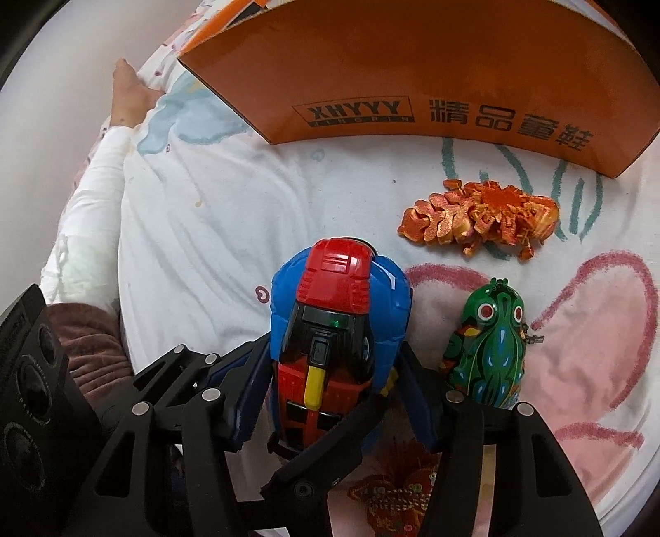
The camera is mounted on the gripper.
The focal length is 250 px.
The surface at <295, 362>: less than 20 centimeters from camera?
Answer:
Yes
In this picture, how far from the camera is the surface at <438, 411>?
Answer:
About 7.0 centimeters
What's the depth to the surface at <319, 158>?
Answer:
About 12.9 centimeters
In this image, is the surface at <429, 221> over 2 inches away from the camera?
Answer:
Yes
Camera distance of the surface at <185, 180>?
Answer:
About 16.0 centimeters
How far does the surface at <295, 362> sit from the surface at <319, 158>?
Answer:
About 10.5 centimeters
